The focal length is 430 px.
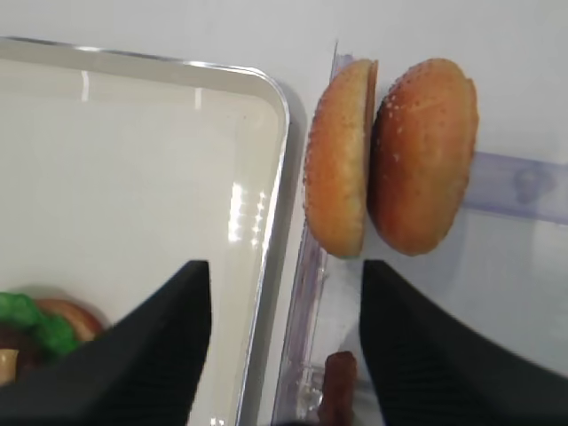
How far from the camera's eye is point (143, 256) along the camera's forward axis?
0.934 feet

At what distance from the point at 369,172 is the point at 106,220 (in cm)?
18.2

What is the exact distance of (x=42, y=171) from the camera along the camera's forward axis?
0.295m

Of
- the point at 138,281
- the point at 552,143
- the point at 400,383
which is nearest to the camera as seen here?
the point at 400,383

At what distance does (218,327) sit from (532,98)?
234mm

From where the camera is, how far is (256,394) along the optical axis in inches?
10.77

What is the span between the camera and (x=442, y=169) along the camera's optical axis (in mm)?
173

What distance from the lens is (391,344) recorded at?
3.72 inches

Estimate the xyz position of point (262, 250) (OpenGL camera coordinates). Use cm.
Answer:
(-1.5, -3.3, -27.5)

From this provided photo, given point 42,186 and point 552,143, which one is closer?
point 552,143

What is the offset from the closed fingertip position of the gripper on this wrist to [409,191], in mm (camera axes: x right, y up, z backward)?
(51, 29, -56)

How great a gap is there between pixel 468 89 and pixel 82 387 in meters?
0.172

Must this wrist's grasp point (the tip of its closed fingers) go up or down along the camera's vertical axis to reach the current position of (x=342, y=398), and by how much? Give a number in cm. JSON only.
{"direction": "down", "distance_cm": 7.4}

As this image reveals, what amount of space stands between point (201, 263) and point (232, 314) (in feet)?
0.565

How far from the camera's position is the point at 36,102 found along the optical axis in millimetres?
295

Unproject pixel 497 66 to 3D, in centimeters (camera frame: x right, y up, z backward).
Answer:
(12.4, 7.8, -25.6)

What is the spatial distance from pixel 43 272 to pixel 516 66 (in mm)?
329

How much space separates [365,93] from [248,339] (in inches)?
6.35

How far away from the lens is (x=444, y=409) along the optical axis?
6.5 cm

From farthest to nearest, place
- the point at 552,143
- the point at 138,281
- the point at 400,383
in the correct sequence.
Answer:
the point at 138,281 > the point at 552,143 > the point at 400,383

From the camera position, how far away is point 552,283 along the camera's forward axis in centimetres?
25.1

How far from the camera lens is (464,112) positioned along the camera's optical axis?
173mm

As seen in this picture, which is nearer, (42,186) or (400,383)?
(400,383)

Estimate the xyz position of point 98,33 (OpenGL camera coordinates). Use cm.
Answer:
(-12.5, 11.0, -29.0)

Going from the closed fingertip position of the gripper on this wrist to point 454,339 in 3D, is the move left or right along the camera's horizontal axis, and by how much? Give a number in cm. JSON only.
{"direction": "right", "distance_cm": 3.1}

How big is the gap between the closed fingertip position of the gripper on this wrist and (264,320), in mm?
161
